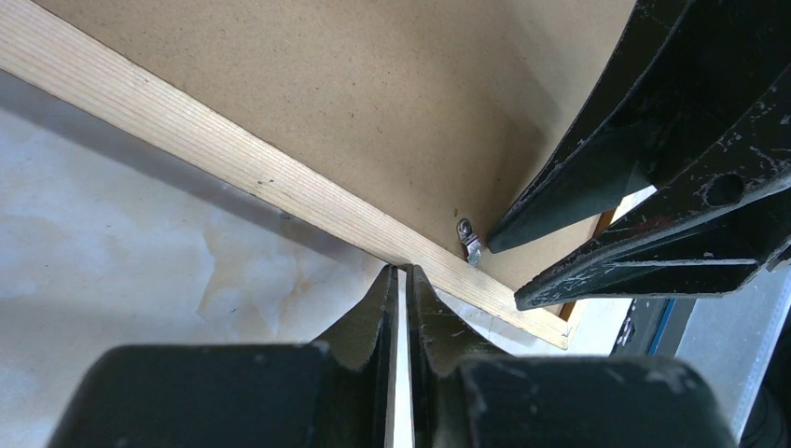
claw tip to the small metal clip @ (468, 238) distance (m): 0.039
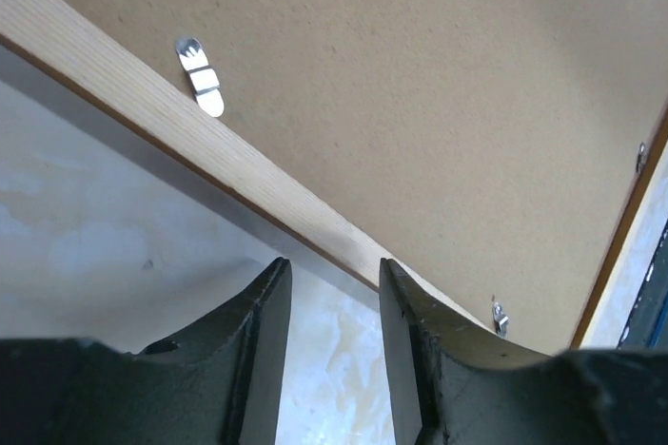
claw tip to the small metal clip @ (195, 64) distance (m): 0.082
